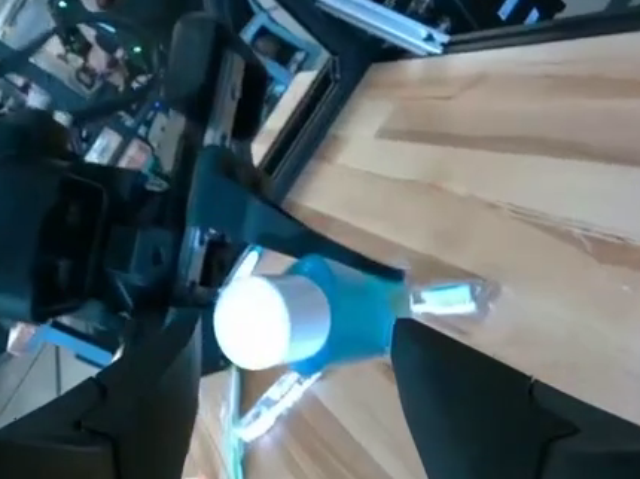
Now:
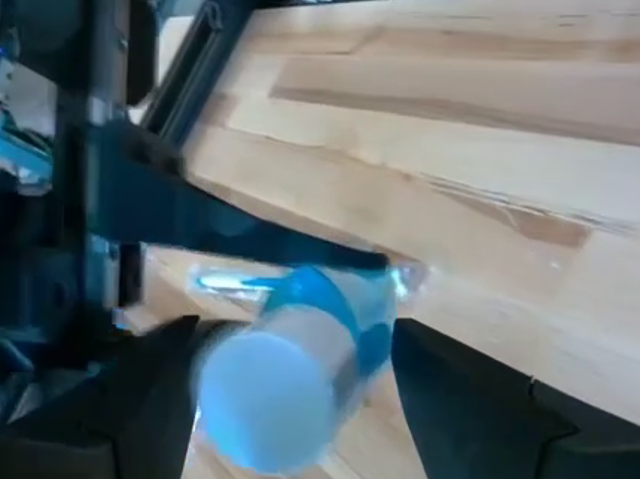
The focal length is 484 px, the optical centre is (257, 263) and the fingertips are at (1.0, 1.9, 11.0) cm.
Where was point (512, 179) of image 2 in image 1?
[592, 208]
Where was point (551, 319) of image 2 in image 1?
[619, 338]
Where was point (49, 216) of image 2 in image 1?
[163, 205]
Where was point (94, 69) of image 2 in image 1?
[212, 110]
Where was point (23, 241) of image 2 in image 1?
[143, 218]
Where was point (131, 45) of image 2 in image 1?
[242, 95]
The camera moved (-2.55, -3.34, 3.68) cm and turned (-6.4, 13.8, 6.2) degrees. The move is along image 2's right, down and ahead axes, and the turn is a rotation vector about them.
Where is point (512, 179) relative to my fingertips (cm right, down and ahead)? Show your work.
In image 1: (592, 208)
Lens distortion: small
Without the rotation = (592, 208) rotated by (6.4, -13.8, -6.2) degrees = (437, 136)
Disparity in x = 437 - 512 = -75 px
Pixels from centre = 437 - 257 = 180 px
Depth = (focal length × move right - pixels from centre × move ahead) / disparity = (484 × (-2.55) - 180 × 3.68) / (-75) = (-1234.2 - 662.4) / (-75) = -1896.6 / (-75) = 25.3 cm
Right of the camera = (x - centre x) × depth / focal length = (512 - 257) × 25.3 / 484 = 13.3 cm
Down from the camera = (y - centre y) × depth / focal length = (179 - 263) × 25.3 / 484 = -4.4 cm
From the fingertips = (right, down, depth) - fingertips = (13.3, -4.4, 25.3) - (1.0, 1.9, 11.0) = (12.3, -6.3, 14.3) cm
Between the fingers? no
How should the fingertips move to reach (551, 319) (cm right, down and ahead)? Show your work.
In image 1: (619, 338)
Lens distortion: small
Without the rotation = (619, 338) rotated by (6.4, -13.8, -6.2) degrees = (463, 249)
Disparity in x = 463 - 551 = -88 px
Pixels from centre = 463 - 257 = 206 px
Depth = (focal length × move right - pixels from centre × move ahead) / disparity = (484 × (-2.55) - 206 × 3.68) / (-88) = (-1234.2 - 758.08) / (-88) = -1992.28 / (-88) = 22.6 cm
Right of the camera ≈ 13.9 cm
Down from the camera ≈ 2.6 cm
From the fingertips = (right, down, depth) - fingertips = (13.9, 2.6, 22.6) - (1.0, 1.9, 11.0) = (12.9, 0.7, 11.6) cm
Between the fingers? no
